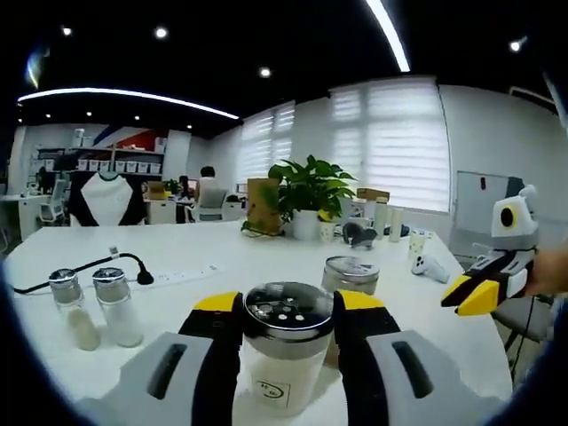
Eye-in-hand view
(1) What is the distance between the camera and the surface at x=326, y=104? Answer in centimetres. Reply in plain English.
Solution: The depth of the surface at x=326, y=104 is 258.0 cm.
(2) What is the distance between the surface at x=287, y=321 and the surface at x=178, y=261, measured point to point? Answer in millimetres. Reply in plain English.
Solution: The distance from the surface at x=287, y=321 to the surface at x=178, y=261 is 425 mm.
